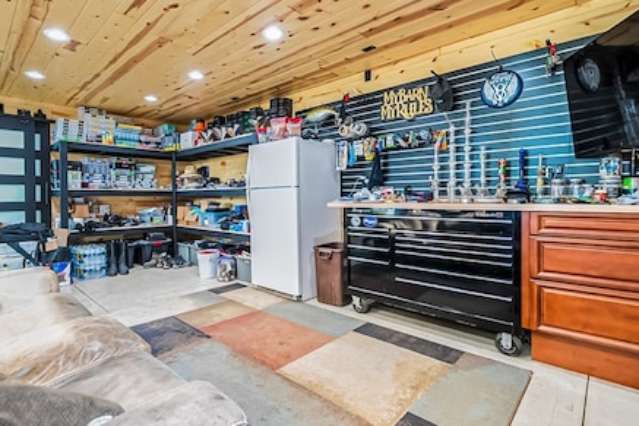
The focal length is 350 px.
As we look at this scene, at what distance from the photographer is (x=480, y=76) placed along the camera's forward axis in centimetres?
294

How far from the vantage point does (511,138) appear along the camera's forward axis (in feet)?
9.35

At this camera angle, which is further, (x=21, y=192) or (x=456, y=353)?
(x=21, y=192)

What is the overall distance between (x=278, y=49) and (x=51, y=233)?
3.37 m

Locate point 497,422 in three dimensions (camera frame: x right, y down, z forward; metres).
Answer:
(0.81, 0.95, 1.77)

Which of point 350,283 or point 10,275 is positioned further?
point 350,283

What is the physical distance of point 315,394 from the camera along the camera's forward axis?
1.95 meters

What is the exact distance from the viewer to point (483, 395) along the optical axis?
1.98m

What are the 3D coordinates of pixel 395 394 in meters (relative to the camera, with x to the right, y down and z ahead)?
(0.39, 0.95, 1.97)

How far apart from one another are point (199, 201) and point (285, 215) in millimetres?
2644

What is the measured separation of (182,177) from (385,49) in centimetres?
375

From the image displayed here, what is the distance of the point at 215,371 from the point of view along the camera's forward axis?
2.14 meters

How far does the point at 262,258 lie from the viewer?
384 centimetres

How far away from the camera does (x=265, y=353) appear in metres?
2.39

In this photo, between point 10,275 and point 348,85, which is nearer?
point 10,275

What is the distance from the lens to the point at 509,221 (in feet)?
7.74

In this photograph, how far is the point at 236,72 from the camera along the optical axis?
350 centimetres

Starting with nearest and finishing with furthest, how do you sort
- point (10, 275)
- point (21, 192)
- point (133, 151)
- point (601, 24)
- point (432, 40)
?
point (10, 275) → point (601, 24) → point (432, 40) → point (21, 192) → point (133, 151)

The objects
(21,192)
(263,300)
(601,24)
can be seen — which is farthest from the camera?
(21,192)

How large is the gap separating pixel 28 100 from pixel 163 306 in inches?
133

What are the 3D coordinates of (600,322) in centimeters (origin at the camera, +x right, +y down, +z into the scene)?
(153, 59, 210)

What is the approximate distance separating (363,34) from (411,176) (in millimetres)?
1391

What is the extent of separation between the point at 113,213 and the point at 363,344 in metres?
4.39
